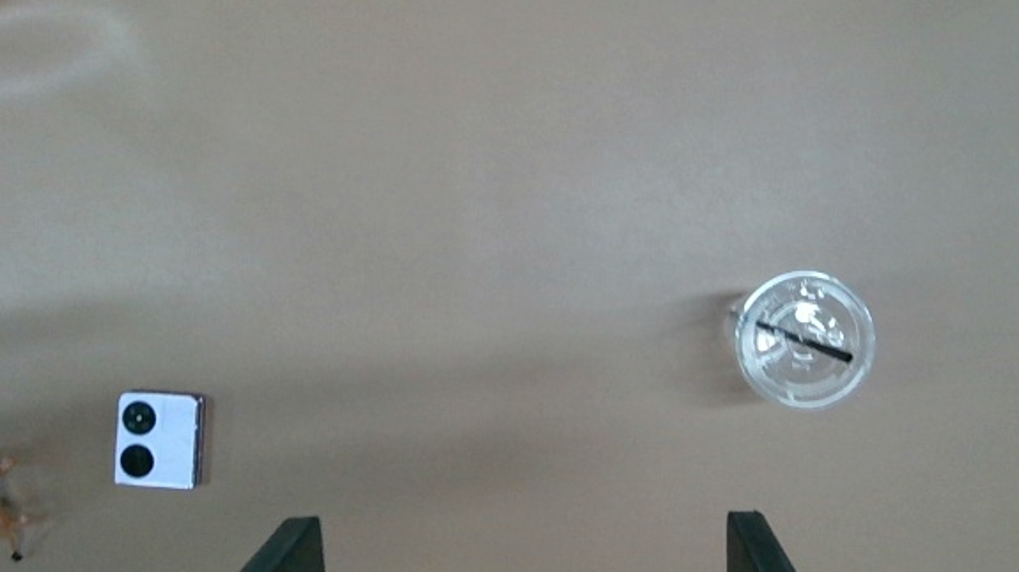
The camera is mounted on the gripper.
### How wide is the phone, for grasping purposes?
7.9 centimeters

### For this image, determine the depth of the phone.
62.6 centimeters

